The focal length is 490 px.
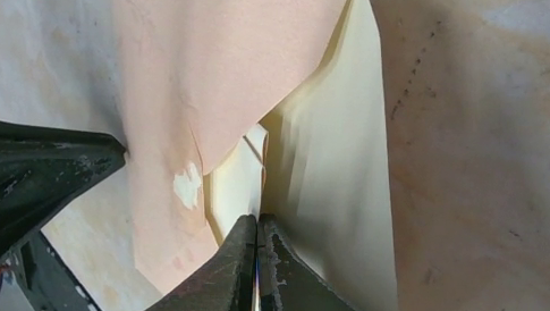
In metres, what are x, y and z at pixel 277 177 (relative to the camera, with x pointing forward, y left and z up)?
(0.137, -0.001, -0.006)

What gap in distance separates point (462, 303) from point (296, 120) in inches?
2.29

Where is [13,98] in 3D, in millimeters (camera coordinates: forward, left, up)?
(306, 165, 36)

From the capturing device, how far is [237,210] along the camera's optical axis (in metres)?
0.157

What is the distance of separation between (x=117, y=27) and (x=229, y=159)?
0.241ft

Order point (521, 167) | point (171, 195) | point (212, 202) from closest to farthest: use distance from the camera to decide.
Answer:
point (521, 167)
point (212, 202)
point (171, 195)

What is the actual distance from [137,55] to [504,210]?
13.3cm

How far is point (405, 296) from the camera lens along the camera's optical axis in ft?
0.404

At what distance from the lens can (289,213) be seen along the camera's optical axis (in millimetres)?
136

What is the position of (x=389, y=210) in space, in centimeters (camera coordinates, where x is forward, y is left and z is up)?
(10.9, -2.5, -1.2)

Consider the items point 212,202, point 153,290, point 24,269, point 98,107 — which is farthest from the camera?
point 24,269

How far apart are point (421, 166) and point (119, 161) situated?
0.140m

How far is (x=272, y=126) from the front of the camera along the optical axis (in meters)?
0.133

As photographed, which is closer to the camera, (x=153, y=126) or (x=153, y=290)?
(x=153, y=126)

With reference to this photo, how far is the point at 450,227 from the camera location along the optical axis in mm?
107

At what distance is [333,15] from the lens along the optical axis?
106 mm

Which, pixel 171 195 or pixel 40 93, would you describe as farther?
pixel 40 93

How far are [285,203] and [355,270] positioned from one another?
1.10 inches

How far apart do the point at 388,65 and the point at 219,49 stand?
54 mm

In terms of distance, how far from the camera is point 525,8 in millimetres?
83

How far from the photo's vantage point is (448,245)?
109 mm

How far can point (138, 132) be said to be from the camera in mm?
198

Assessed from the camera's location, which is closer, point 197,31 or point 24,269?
point 197,31
